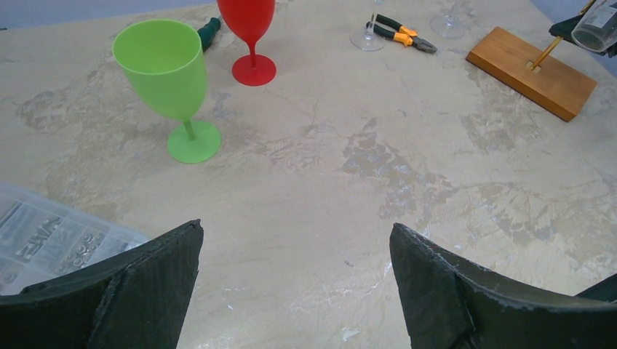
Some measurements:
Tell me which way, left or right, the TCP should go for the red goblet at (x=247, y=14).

left

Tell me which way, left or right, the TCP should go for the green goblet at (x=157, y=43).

left

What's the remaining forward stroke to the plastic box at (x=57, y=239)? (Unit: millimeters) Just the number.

89

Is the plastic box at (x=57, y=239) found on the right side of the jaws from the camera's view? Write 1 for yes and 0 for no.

0

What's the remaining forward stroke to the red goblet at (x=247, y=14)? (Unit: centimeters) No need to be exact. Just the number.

35

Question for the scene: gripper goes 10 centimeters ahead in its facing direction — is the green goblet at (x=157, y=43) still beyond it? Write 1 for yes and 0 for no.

1

